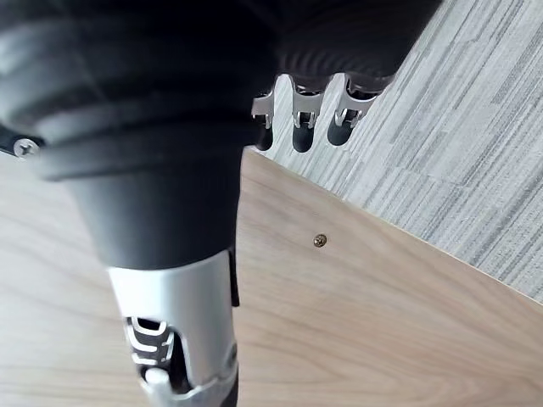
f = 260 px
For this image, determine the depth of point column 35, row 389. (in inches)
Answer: 7.7 in
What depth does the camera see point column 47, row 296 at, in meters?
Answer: 0.183 m
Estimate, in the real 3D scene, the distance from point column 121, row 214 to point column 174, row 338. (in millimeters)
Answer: 35 mm
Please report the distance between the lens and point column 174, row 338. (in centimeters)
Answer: 6.6 cm
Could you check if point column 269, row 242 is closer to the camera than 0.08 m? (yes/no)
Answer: no
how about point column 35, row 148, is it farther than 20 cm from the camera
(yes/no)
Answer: no
